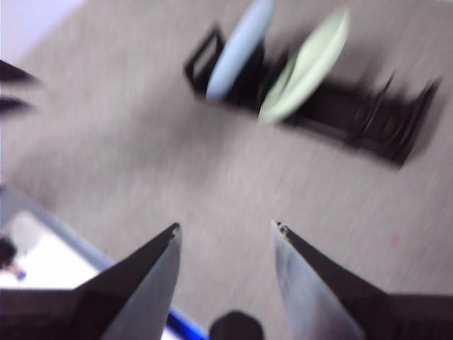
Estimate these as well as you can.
What depth would a depth sensor at the camera report for the pale green plate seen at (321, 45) (inches)? -> ~18.3 in
left or right of the jaws: the pale green plate -> right
